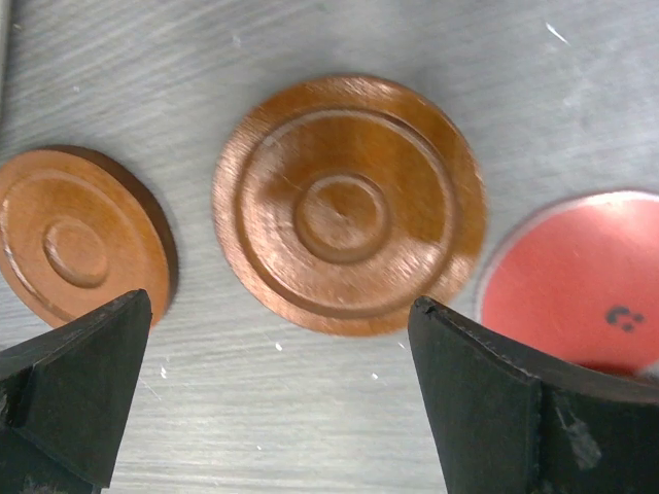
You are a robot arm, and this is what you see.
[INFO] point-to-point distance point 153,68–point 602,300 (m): 0.202
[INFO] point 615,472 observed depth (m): 0.062
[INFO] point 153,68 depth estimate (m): 0.178
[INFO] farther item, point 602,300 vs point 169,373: point 169,373
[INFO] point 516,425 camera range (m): 0.085
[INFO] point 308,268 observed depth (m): 0.192
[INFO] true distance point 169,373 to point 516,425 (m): 0.212
